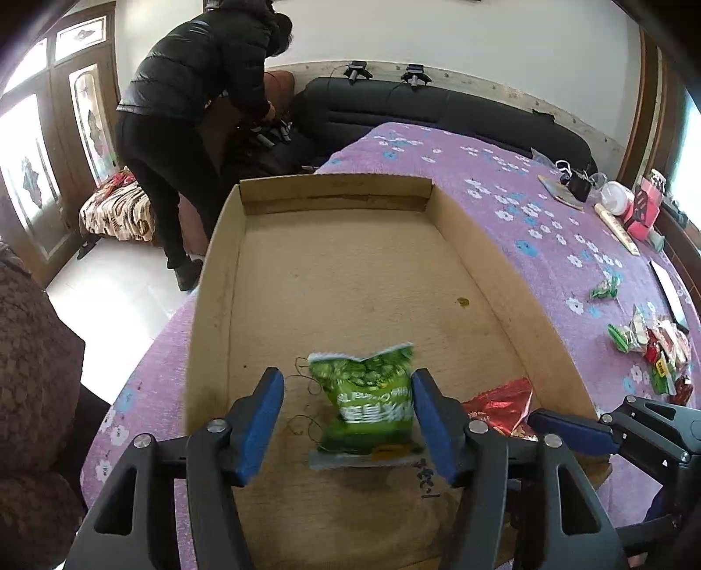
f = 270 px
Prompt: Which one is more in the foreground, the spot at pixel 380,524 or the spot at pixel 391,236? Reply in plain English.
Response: Comparing the spot at pixel 380,524 with the spot at pixel 391,236, the nearer to the camera is the spot at pixel 380,524.

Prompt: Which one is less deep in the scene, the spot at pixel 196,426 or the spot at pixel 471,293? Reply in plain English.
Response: Checking the spot at pixel 196,426 against the spot at pixel 471,293, the one with less depth is the spot at pixel 196,426.

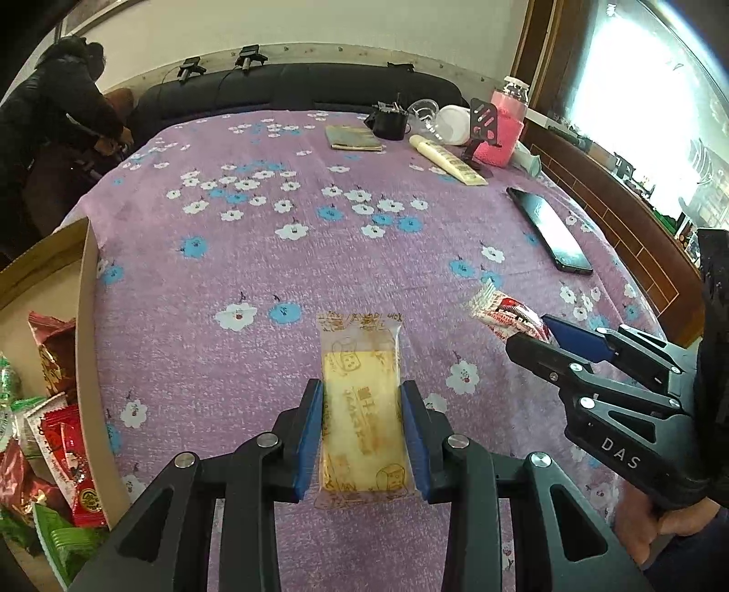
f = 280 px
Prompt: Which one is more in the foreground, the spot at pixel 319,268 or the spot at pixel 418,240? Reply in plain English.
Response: Comparing the spot at pixel 319,268 with the spot at pixel 418,240, the nearer to the camera is the spot at pixel 319,268.

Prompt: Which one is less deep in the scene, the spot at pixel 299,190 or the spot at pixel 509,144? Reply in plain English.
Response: Checking the spot at pixel 299,190 against the spot at pixel 509,144, the one with less depth is the spot at pixel 299,190.

